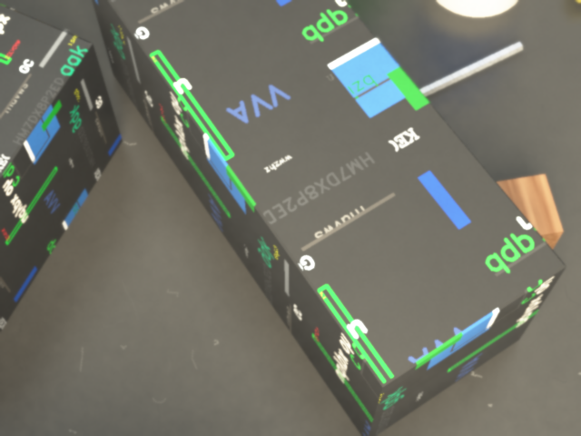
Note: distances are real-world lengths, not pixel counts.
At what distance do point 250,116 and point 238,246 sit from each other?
0.065 m

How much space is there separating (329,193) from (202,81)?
6.0cm

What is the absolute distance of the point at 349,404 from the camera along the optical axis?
356 millimetres

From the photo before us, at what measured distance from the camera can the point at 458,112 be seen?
0.426m

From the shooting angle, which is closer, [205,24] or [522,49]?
[205,24]

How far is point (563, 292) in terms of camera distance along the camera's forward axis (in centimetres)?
39.2

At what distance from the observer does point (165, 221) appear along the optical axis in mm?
404

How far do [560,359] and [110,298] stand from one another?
172 millimetres

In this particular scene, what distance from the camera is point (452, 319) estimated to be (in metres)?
0.309

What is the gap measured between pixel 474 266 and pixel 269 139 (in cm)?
7.9

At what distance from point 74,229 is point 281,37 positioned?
11.8cm

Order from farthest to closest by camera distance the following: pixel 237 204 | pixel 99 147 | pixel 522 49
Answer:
pixel 522 49, pixel 99 147, pixel 237 204

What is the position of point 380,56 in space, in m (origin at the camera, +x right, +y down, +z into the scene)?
(0.031, -0.055, 0.349)

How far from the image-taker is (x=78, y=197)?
0.400 meters

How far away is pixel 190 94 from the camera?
343 mm

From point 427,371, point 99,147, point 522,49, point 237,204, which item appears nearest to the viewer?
point 427,371

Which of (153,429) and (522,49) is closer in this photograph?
(153,429)

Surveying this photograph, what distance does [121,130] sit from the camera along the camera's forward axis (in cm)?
42.2

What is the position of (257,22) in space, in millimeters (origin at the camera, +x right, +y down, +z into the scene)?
(-12, -68, 355)

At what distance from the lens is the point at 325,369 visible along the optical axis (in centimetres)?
36.2

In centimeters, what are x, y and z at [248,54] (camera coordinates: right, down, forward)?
(-1.5, -5.6, 34.9)

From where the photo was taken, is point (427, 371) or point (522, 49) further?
point (522, 49)

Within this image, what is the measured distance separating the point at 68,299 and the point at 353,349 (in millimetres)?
133
